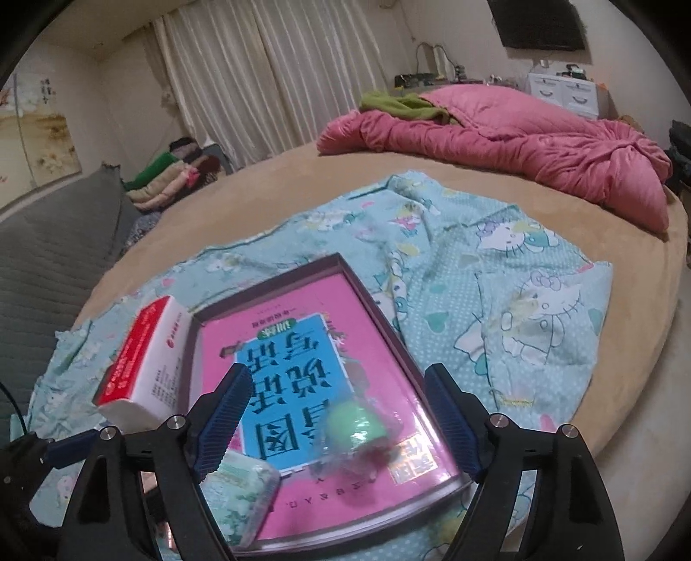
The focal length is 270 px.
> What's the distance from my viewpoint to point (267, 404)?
Estimated at 23.0cm.
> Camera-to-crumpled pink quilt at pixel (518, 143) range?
That's 41.6cm.
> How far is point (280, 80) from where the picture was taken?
The depth is 199.0cm.
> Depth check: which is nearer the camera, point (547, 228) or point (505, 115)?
Point (547, 228) is closest.
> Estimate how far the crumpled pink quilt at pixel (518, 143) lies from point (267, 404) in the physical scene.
Best guess: 66.2cm.
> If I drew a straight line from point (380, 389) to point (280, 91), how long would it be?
approx 290.6cm
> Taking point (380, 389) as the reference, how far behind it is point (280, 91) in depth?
It's 185.0cm deeper.
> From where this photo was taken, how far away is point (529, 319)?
21.1cm or so.
